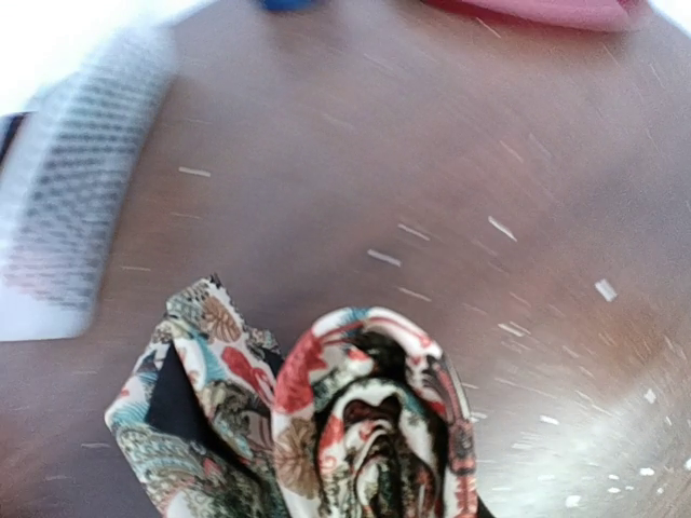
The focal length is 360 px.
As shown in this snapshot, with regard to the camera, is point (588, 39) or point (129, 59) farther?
point (588, 39)

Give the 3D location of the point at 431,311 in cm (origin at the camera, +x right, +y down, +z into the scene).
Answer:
(3.9, 2.1, 18.3)

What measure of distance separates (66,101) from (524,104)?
299 millimetres

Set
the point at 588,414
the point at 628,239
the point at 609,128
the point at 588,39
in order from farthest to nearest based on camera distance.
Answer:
1. the point at 588,39
2. the point at 609,128
3. the point at 628,239
4. the point at 588,414

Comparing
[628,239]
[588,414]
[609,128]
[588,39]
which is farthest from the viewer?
[588,39]

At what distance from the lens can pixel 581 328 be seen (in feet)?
0.546

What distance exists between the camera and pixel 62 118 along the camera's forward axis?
5.90 inches

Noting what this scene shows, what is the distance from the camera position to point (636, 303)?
16.5 cm

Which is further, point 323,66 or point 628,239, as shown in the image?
point 323,66

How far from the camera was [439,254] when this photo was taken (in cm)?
19.3

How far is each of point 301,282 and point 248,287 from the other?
0.105ft

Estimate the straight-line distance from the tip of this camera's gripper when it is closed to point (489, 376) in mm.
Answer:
98

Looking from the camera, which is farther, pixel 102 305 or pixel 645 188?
pixel 102 305

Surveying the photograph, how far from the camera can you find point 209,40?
1.021 feet

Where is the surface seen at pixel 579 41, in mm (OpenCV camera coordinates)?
(202, -207, 242)

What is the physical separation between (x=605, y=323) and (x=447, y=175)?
0.413ft

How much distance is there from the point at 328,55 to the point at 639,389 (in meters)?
0.323

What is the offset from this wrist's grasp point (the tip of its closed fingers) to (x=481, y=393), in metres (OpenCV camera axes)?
(0.061, 0.009, 0.071)

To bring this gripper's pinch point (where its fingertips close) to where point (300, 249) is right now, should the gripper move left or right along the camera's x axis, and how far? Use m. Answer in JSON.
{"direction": "left", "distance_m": 0.032}

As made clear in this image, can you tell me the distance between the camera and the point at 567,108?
216 mm

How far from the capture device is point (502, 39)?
0.821ft

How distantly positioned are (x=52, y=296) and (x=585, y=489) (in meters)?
0.314

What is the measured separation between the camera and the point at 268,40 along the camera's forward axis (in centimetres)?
29.0

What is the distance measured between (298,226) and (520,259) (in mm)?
128

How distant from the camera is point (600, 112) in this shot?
0.694ft

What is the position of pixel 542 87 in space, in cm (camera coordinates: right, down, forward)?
(14.0, -13.7, 22.6)

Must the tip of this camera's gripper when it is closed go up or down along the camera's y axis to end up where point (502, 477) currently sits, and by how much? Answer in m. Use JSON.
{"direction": "down", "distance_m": 0.049}
